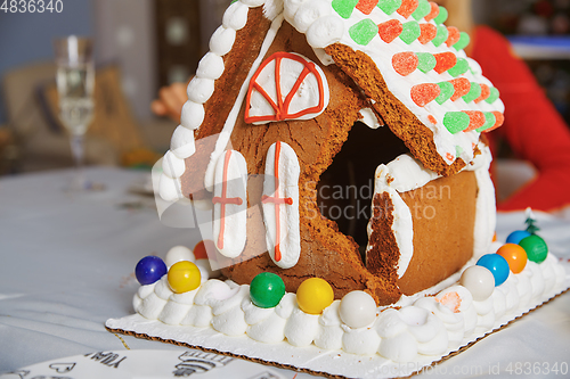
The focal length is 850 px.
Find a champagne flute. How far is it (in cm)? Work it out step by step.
Position in the image: (75, 96)
Endpoints: (73, 35), (80, 190)
Span in pixels = sqrt((80 - 73)**2 + (190 - 35)**2) = 155 px
Physical span ~ 21.5 cm
Depth = focal length * physical span / span in pixels = 850 * 21.5 / 155 = 117.9 cm
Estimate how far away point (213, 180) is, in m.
0.667
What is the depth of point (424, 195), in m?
0.641
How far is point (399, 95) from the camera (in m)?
0.596
